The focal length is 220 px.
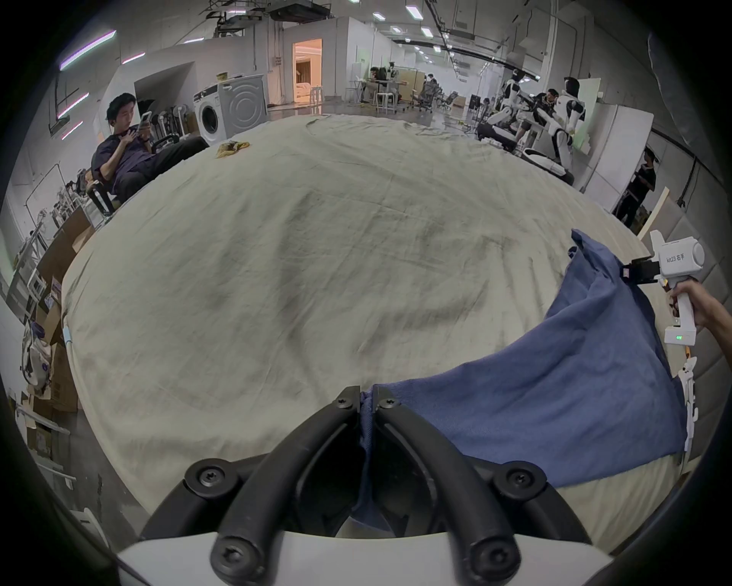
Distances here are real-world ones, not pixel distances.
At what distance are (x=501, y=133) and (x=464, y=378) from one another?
4.05 meters

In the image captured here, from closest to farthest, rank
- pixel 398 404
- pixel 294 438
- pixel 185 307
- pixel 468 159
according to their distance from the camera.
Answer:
1. pixel 294 438
2. pixel 398 404
3. pixel 185 307
4. pixel 468 159

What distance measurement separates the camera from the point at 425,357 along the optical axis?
14.5 centimetres

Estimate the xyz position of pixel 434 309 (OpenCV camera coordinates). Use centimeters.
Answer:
(5.5, 1.2, 16.8)

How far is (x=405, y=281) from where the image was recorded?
0.18 meters

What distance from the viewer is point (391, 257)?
199 mm

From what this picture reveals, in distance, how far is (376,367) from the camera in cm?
13.9

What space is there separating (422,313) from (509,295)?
9.7cm

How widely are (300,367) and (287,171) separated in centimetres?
32.7

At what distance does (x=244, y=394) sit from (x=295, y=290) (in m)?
0.09

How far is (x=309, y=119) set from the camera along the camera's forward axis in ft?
2.18

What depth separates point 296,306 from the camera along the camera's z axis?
0.16 m

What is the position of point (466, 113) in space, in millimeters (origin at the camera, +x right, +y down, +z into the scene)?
(2773, -4986, 4214)

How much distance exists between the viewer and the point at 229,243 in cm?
20.3

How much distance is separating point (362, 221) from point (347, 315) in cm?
11.8

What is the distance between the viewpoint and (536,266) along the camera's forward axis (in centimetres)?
21.2

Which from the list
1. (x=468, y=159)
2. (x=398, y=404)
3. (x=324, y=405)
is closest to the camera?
(x=398, y=404)

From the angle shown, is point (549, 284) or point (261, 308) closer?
point (261, 308)

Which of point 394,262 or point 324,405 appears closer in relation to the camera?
point 324,405

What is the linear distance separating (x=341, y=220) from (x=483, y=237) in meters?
0.17

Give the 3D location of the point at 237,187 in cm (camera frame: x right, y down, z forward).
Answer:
(-20.6, -17.1, 28.3)

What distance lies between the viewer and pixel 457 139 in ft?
1.91

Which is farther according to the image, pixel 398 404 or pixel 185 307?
pixel 185 307
